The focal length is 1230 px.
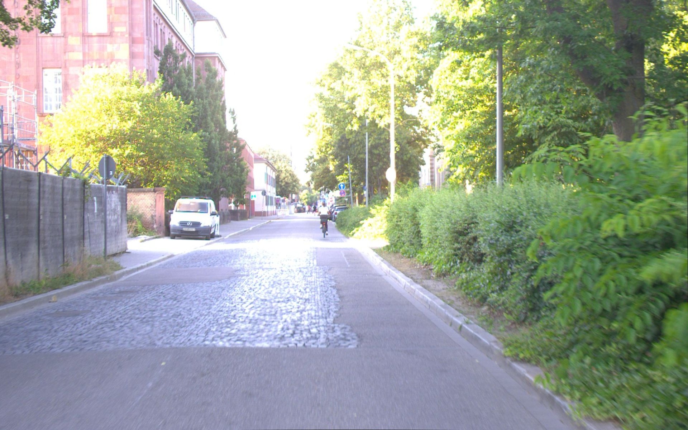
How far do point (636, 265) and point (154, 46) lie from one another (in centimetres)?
6367

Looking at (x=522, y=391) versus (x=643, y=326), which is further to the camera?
(x=522, y=391)

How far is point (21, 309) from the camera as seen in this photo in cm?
1961

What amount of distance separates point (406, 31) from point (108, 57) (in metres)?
17.2

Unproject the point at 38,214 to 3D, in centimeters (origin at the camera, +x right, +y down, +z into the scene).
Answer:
(-554, 7, 2243)

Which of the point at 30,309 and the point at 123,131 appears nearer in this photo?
the point at 30,309

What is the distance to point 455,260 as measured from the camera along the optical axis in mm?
25283

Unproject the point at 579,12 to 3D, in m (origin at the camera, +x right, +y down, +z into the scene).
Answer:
(5.50, -4.57, 28.44)

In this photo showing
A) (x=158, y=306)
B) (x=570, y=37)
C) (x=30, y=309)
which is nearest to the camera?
(x=30, y=309)

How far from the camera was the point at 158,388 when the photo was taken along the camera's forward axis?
10577mm

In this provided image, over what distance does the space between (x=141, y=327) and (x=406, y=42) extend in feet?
180

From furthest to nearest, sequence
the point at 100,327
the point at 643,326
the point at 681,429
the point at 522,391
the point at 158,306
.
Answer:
the point at 158,306
the point at 100,327
the point at 522,391
the point at 643,326
the point at 681,429

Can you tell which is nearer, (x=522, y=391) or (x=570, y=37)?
(x=522, y=391)

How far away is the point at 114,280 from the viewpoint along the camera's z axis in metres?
27.5

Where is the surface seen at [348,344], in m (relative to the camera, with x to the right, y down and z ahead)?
(0.08, 1.53, 14.17)

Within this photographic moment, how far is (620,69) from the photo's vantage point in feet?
79.3

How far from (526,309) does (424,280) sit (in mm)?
12685

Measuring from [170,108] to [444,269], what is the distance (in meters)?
36.6

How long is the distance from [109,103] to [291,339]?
45720 mm

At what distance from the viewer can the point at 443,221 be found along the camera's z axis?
2882 centimetres

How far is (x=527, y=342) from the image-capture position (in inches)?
527

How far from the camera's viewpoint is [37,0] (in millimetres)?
20316

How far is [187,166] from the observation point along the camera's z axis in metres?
59.5
